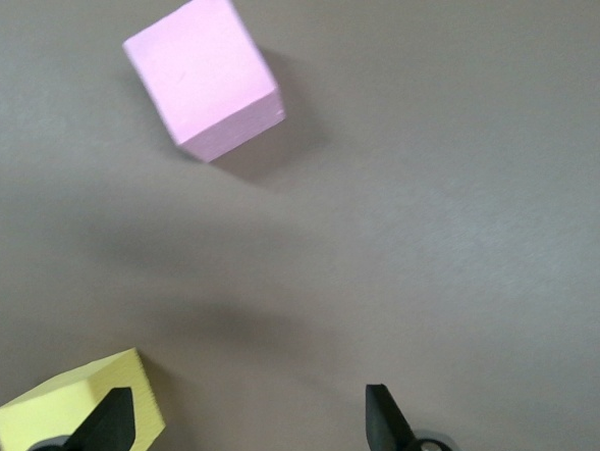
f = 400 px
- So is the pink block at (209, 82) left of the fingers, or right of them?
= left
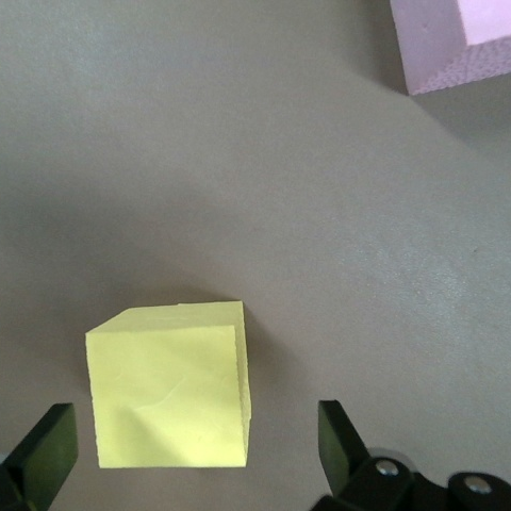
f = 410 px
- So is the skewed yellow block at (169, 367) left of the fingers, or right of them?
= left
